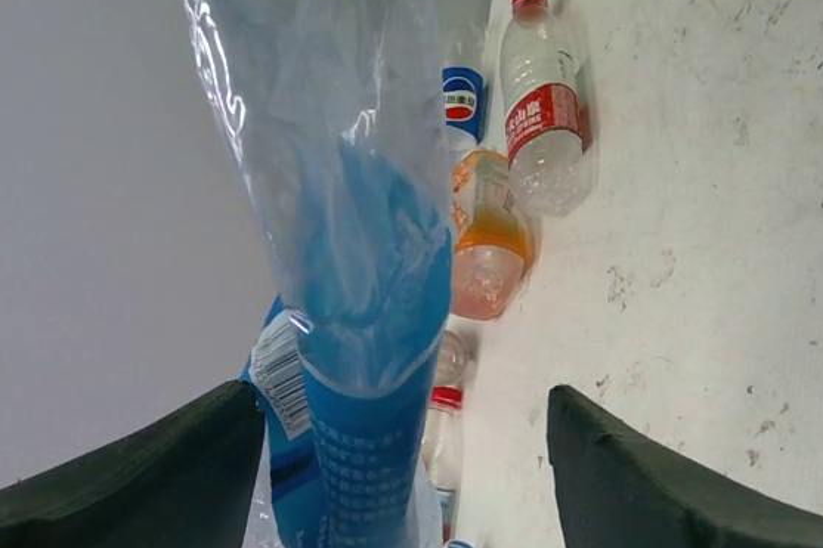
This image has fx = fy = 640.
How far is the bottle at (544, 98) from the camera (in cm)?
53.2
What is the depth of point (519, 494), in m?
0.525
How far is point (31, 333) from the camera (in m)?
0.650
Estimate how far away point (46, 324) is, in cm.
65.4
